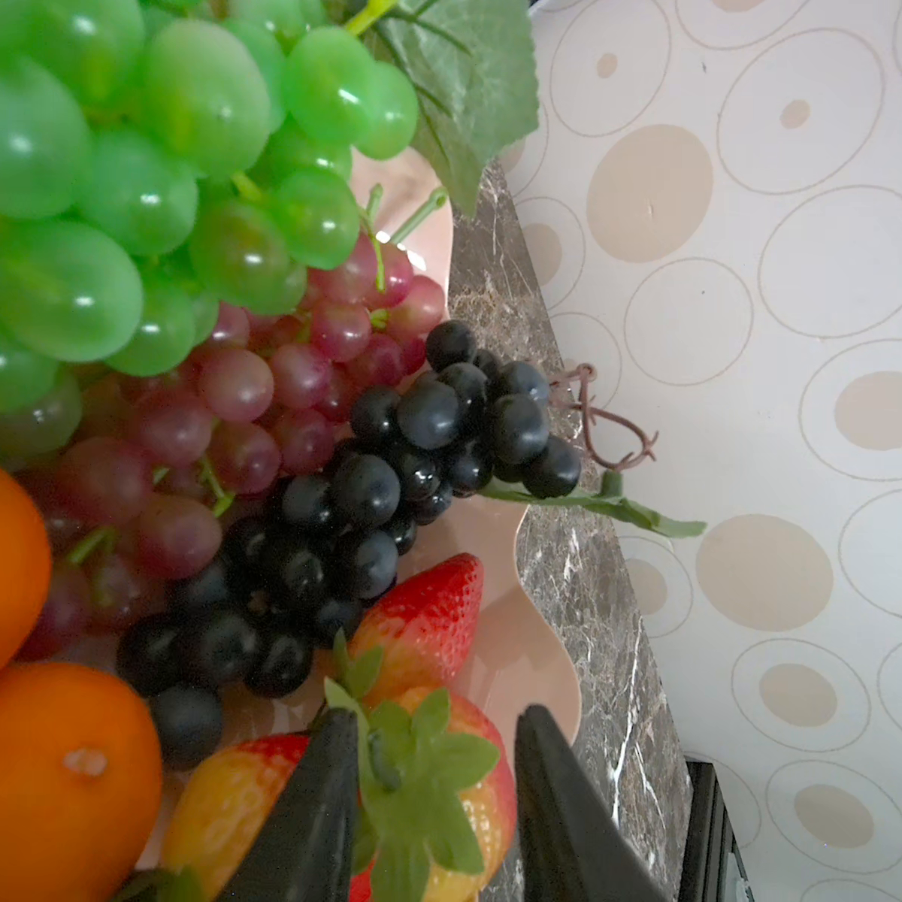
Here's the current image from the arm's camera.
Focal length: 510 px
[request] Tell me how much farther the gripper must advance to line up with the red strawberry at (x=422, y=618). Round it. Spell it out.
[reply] Two inches
